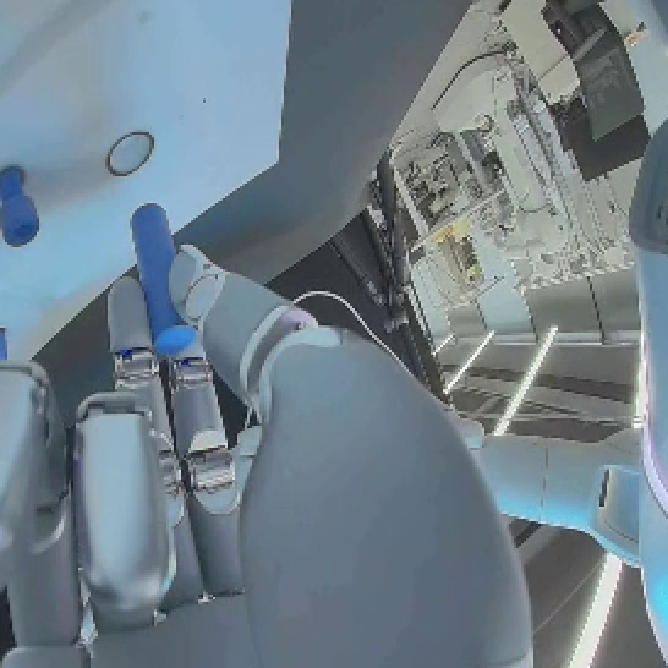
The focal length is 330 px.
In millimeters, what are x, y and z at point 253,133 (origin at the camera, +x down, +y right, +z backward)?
(-100, -45, -189)

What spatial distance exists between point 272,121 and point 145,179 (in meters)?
0.09

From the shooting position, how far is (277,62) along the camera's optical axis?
0.15 metres

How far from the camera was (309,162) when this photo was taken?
0.951 ft

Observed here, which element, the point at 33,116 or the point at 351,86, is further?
the point at 351,86

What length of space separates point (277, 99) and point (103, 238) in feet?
0.39

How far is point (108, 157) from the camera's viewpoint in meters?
0.11

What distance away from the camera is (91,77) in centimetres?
7.9

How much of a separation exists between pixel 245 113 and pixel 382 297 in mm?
587

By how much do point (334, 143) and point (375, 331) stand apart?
0.47 m

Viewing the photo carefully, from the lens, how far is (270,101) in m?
0.17

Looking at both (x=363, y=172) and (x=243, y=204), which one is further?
(x=363, y=172)

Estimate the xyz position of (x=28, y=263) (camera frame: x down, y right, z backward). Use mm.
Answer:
(-34, -144, -114)

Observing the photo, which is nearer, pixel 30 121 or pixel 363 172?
pixel 30 121

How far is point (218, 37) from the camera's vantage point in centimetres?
11.0

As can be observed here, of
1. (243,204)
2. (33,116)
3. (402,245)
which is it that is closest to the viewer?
(33,116)

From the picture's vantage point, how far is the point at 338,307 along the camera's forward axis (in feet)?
2.29

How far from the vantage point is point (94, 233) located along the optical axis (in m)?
0.14

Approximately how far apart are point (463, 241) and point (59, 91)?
4.06m

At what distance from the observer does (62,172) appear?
9.7 centimetres

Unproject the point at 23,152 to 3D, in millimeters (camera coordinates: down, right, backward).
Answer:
(-56, -100, -75)

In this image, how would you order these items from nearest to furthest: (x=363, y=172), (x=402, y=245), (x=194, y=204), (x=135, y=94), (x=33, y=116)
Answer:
(x=33, y=116) → (x=135, y=94) → (x=194, y=204) → (x=363, y=172) → (x=402, y=245)

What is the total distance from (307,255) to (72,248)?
0.56 metres
